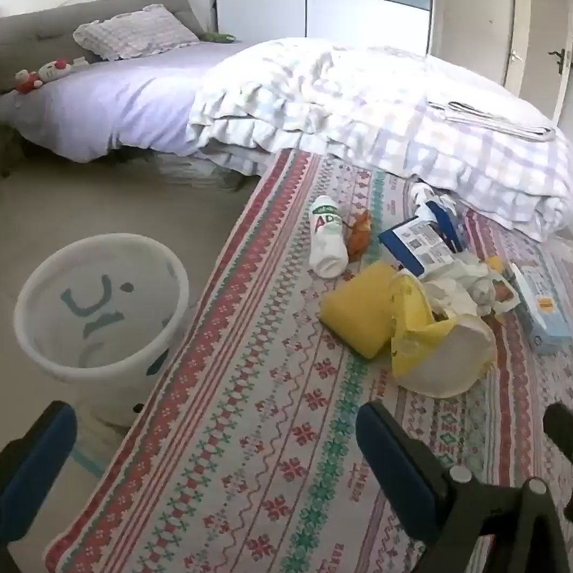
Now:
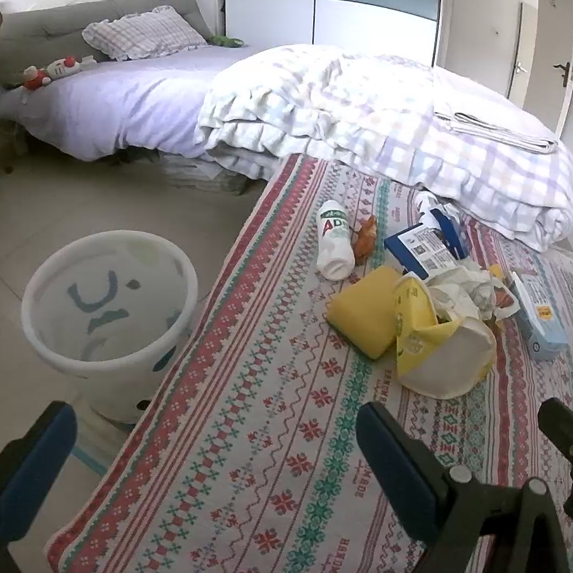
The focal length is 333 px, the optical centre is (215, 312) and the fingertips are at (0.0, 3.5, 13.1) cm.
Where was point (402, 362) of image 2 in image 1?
[398, 363]
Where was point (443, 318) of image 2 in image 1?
[440, 315]
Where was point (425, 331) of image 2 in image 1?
[419, 332]
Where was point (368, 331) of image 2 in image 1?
[362, 331]
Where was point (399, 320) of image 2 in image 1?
[393, 321]
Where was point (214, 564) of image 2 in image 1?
[207, 570]
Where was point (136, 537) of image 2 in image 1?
[129, 544]
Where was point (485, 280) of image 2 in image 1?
[483, 274]
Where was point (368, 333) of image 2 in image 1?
[362, 332]
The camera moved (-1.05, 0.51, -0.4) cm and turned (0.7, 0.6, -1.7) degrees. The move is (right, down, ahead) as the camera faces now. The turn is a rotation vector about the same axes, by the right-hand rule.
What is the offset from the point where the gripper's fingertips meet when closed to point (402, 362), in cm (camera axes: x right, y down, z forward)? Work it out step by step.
Match in image 1: (398, 363)
Lens distortion: too large to triangulate
Estimated depth ≈ 19.7 cm
Right of the camera ≈ 12.6 cm
Down from the camera ≈ 3.4 cm
Offset = (right, down, depth) - fingertips = (12.6, 3.4, 19.7) - (0.0, 3.5, 13.1) = (12.6, -0.1, 6.6) cm
Between the fingers? no
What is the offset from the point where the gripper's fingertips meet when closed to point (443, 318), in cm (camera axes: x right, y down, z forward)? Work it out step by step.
Match in image 1: (440, 315)
Lens distortion: too large to triangulate
Estimated depth ≈ 21.0 cm
Right of the camera ≈ 17.3 cm
Down from the camera ≈ 0.5 cm
Offset = (right, down, depth) - fingertips = (17.3, 0.5, 21.0) - (0.0, 3.5, 13.1) = (17.3, -3.0, 7.9) cm
Between the fingers? no
